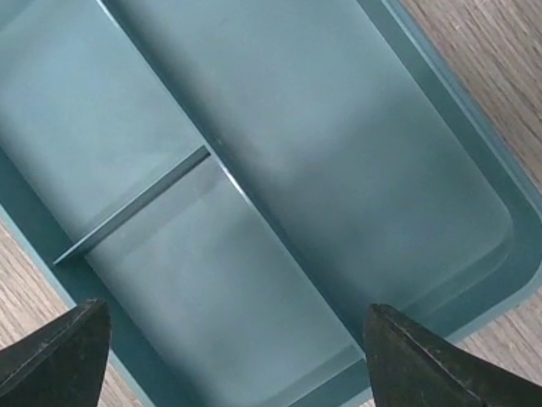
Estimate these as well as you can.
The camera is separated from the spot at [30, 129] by 22.9 cm.
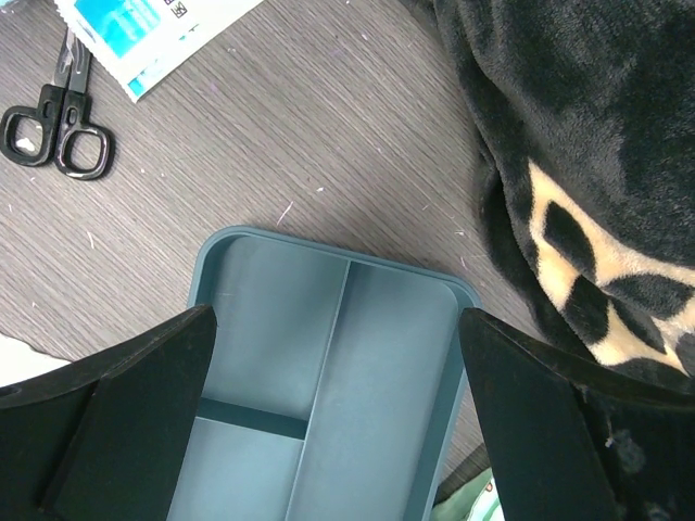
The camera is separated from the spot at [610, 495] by 7.0 cm.
